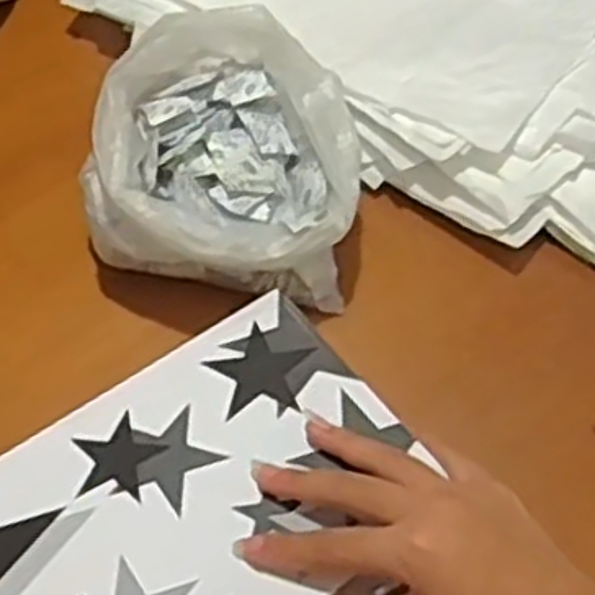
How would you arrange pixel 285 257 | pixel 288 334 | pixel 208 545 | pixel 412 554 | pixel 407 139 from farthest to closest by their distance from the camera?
pixel 407 139 > pixel 285 257 > pixel 288 334 > pixel 208 545 > pixel 412 554

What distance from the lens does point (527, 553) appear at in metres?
0.415

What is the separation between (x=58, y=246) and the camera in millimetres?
660

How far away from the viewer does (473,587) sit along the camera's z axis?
1.327 ft

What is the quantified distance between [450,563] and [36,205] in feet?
1.274

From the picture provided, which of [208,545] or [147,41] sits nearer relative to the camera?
[208,545]

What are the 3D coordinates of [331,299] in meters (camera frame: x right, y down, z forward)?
(0.021, 0.001, 0.639)

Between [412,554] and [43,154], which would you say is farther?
[43,154]

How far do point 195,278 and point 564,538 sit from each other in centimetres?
26.2

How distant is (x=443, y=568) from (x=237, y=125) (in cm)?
31.1

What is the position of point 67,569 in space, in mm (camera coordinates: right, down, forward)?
(-100, 118, 453)

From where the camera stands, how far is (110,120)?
1.933 feet

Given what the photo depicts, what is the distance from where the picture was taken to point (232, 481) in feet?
1.544

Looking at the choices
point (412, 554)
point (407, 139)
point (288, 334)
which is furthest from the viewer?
point (407, 139)

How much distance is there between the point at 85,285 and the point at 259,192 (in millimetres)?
130

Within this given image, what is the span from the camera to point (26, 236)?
0.663 metres

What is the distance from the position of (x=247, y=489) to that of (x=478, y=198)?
0.274 m

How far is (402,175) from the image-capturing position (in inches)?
26.21

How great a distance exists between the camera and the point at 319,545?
1.403 feet

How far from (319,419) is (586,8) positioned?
1.272 ft

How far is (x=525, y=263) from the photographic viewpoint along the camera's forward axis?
0.653 m

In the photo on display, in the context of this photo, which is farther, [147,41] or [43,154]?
[43,154]

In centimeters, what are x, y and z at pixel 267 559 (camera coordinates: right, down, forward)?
(-1.3, 10.9, 43.9)
